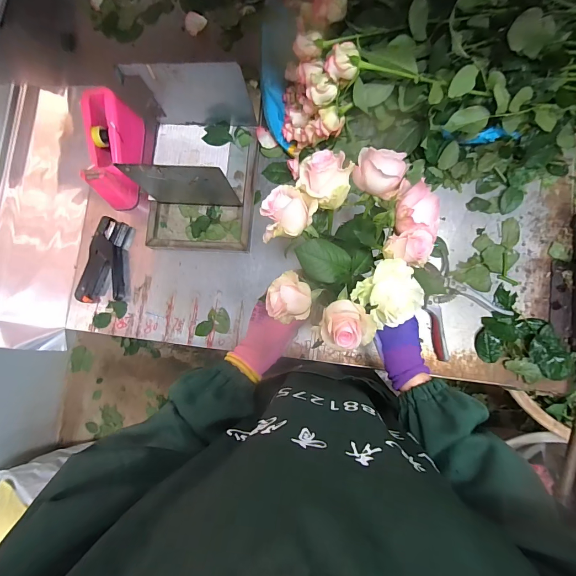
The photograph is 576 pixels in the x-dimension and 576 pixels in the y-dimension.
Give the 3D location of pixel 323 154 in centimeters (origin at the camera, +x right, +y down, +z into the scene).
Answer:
(4.1, -15.5, 39.5)

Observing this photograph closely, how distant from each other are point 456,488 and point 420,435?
0.06 meters

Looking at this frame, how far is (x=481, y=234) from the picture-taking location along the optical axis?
0.64 metres

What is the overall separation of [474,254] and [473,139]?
8.40 inches

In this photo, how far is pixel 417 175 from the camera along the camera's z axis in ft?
2.19

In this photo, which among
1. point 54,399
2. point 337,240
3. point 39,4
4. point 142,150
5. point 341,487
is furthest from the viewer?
point 54,399

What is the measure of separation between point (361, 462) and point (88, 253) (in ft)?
2.15

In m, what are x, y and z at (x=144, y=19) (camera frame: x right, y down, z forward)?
(-0.334, -0.624, 0.789)

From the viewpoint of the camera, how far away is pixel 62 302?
2.317ft

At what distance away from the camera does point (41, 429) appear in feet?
4.33

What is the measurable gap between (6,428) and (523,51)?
176.1cm

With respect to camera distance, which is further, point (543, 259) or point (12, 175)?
point (12, 175)

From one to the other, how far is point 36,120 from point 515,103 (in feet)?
3.01

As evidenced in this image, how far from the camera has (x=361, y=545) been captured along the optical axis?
188 mm

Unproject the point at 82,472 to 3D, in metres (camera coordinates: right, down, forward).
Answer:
(-0.187, 0.168, 0.309)

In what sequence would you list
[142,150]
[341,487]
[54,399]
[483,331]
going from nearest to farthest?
[341,487], [483,331], [142,150], [54,399]

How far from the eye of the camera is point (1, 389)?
1.17 meters

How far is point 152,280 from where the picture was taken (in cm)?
68.4

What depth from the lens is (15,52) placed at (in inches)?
35.40

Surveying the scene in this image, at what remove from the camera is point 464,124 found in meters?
0.57

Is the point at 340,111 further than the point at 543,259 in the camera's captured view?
No

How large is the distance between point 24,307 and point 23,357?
73.2 cm

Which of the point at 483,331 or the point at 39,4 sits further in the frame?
the point at 39,4
